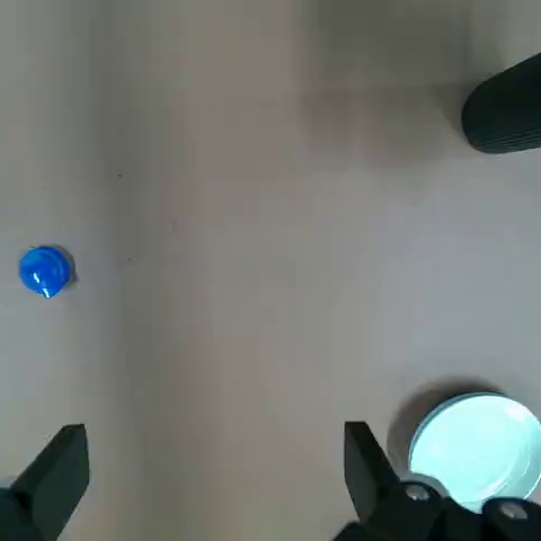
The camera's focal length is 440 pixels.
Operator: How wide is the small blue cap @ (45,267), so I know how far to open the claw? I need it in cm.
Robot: 6.5
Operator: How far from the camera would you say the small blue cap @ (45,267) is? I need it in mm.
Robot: 558
